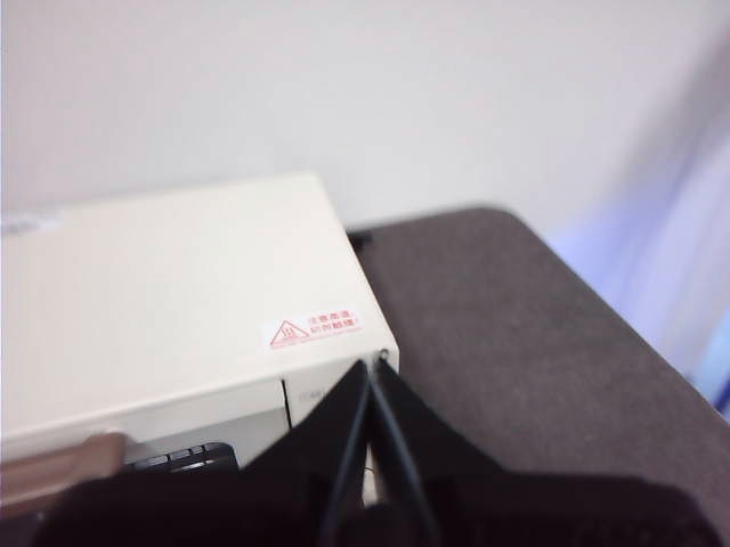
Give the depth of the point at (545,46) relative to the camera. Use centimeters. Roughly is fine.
65 cm from the camera.
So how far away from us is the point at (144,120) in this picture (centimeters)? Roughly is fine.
55 cm.
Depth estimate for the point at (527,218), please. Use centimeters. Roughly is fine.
Somewhere near 84 cm.
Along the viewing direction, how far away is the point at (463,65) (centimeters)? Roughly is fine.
63 cm, roughly.
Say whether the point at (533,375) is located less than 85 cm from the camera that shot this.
Yes.
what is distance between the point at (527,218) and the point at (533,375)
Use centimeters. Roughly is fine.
Roughly 38 cm in a straight line.
